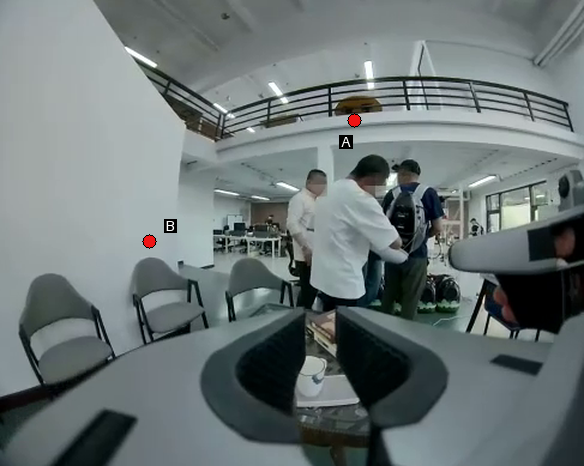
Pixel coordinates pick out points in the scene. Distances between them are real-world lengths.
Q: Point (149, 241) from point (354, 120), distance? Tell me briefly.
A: I'd say 2.84 m.
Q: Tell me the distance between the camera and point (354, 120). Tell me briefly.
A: Roughly 2.26 m.
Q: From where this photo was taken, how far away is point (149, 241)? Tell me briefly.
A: I'd estimate 1.30 m.
